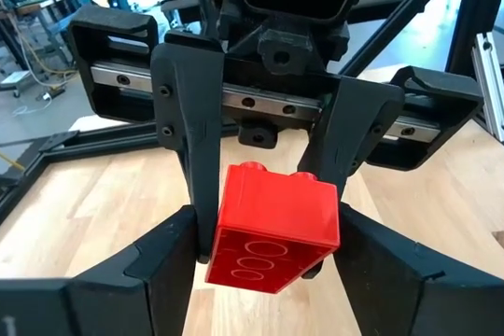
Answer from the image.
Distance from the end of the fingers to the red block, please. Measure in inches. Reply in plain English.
Straight-line range from the fingertips to the red block: 0.9 inches.
